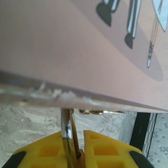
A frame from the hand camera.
**Question:** Quick one: gripper-relative move to the silver shackle at (x=66, y=127), all three components, in centimetres?
**Answer:** 0.5 centimetres left / 3.0 centimetres up / 2.4 centimetres back

